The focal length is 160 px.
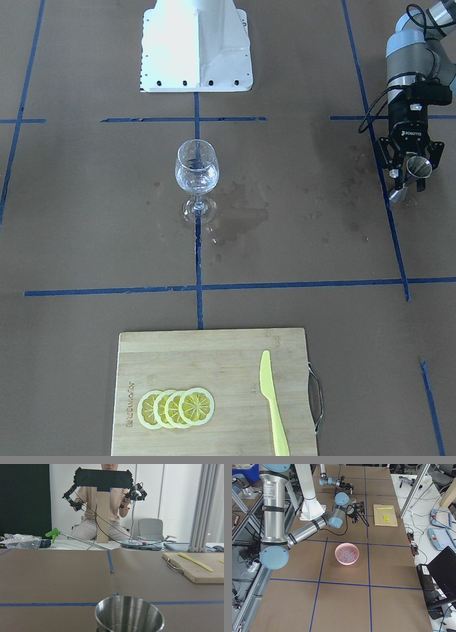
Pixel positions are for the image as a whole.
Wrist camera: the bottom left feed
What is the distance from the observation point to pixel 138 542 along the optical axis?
4.038ft

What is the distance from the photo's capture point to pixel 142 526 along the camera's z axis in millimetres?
2485

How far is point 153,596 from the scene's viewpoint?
36.0cm

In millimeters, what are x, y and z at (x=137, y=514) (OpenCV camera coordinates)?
(410, -547, 2617)

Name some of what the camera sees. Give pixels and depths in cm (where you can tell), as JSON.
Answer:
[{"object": "jigger", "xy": [129, 616]}, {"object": "person", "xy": [117, 503], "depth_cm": 173.3}]

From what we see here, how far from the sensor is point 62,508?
243.1 cm

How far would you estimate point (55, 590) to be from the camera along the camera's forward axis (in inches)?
14.51

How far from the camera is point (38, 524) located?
2376 millimetres

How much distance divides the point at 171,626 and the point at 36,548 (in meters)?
0.878

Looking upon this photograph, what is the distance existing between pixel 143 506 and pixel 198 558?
212.9 centimetres

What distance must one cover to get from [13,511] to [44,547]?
1616 mm

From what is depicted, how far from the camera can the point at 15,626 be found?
25.6cm

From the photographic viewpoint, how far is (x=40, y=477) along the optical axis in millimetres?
2237

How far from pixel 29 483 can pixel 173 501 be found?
2161mm

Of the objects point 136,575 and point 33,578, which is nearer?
point 33,578

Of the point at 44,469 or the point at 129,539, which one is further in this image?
the point at 44,469

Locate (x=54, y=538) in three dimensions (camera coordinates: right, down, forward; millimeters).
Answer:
(-434, -82, 1230)

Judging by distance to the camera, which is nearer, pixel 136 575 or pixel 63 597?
pixel 63 597
